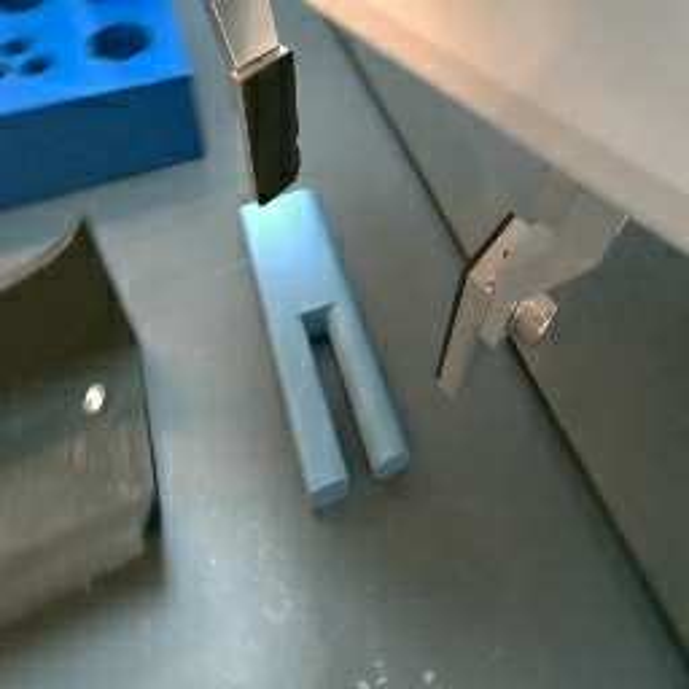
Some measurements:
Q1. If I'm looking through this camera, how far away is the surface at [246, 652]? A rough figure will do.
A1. I'd say 18 cm.

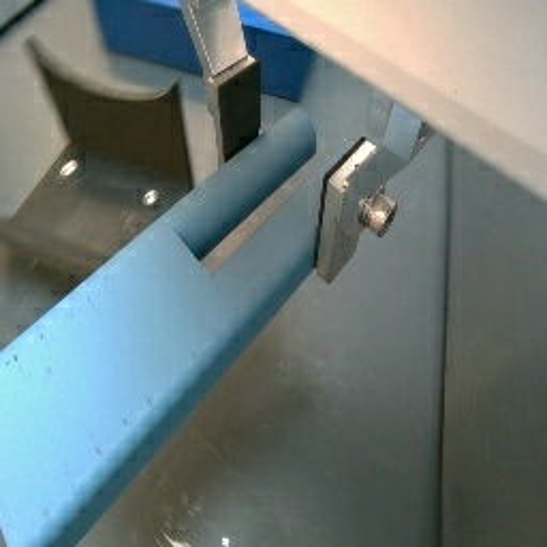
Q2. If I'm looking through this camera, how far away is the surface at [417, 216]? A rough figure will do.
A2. I'd say 28 cm.

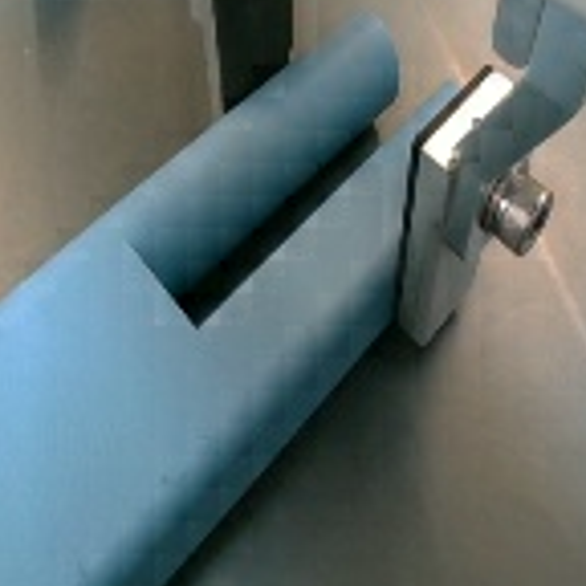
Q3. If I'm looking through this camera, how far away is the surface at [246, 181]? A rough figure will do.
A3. I'd say 15 cm.

